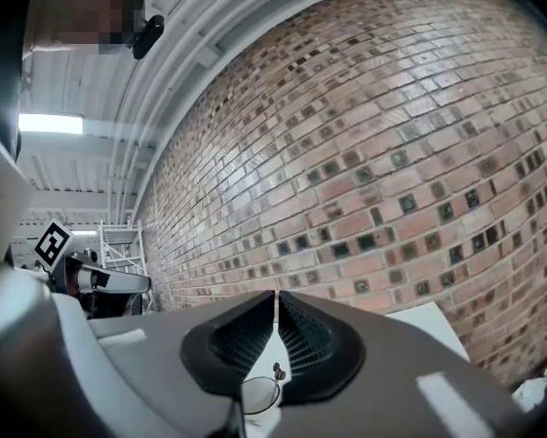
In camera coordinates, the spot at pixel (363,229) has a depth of 372 millimeters.
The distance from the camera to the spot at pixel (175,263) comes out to 1043 millimeters.
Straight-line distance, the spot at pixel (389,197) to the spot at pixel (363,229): 115 millimeters.
